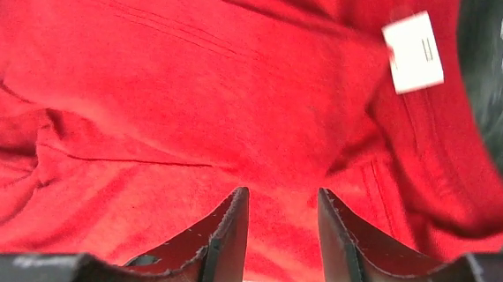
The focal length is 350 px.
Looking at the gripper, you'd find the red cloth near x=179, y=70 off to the left in this shot.
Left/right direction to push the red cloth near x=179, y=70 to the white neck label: right.
